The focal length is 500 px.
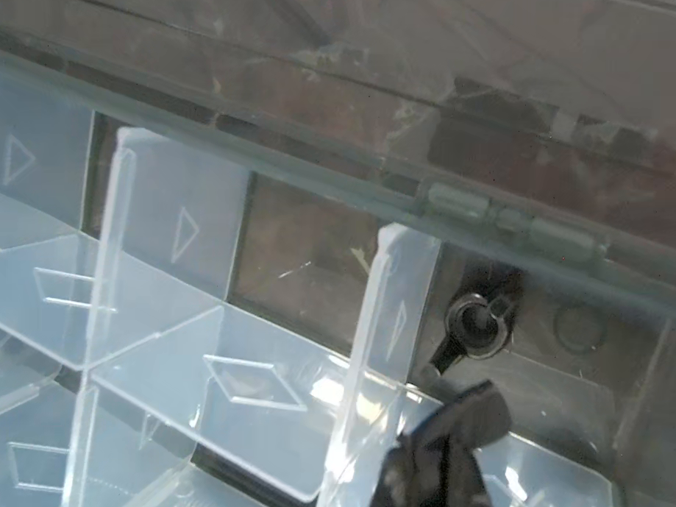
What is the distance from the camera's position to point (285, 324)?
19.1 centimetres

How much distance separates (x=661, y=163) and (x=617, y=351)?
5.2cm

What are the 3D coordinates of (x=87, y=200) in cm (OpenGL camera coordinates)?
(-9.8, 2.2, -22.1)

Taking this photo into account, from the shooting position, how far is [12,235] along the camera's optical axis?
20.1 centimetres

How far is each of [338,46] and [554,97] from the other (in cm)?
7.1

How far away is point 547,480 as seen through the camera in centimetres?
14.1

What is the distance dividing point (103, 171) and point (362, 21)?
123mm

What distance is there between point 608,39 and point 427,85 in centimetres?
5.4

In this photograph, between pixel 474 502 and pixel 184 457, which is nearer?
pixel 474 502

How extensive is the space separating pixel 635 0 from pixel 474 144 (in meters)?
0.058

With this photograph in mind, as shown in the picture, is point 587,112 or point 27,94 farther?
point 27,94

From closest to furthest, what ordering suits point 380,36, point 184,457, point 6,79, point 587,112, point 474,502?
1. point 474,502
2. point 587,112
3. point 380,36
4. point 6,79
5. point 184,457

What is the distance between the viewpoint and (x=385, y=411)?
149 mm

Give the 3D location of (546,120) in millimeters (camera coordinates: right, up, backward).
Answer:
(61, 36, -134)

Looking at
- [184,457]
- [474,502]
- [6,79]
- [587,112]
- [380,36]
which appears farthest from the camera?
[184,457]

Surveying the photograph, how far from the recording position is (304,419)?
148mm

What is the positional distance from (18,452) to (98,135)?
0.363 ft

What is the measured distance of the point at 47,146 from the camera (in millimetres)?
199

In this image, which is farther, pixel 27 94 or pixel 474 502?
pixel 27 94

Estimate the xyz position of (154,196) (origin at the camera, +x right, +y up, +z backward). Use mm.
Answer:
(-49, 16, -147)

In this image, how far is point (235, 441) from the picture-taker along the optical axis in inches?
5.41

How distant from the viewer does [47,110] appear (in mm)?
193

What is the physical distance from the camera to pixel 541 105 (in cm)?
13.4
